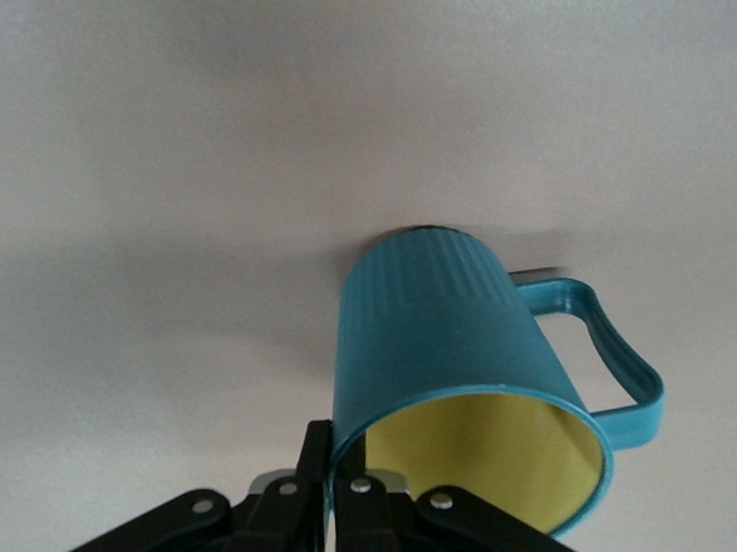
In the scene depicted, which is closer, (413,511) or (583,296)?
(413,511)

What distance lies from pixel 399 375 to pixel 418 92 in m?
0.10

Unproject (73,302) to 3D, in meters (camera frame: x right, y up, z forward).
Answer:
(-0.135, -0.012, 0.221)

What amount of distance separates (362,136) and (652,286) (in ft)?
0.47

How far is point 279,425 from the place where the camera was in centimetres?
26.2

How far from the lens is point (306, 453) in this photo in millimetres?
138

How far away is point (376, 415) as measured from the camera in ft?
0.42

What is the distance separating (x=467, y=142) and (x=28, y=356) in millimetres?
232

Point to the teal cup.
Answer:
(446, 343)

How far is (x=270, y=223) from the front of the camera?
19.9 cm

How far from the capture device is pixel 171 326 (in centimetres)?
22.7

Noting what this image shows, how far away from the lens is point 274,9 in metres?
0.16

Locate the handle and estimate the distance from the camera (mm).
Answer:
(610,355), 177 mm

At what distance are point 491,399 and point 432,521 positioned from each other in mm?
100

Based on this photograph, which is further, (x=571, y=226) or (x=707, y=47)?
(x=571, y=226)

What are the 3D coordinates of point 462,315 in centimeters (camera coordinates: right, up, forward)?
(2.9, -1.2, 14.9)

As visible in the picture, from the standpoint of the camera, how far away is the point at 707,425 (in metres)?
0.26

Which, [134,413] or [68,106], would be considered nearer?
[68,106]

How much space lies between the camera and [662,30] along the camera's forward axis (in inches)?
6.25
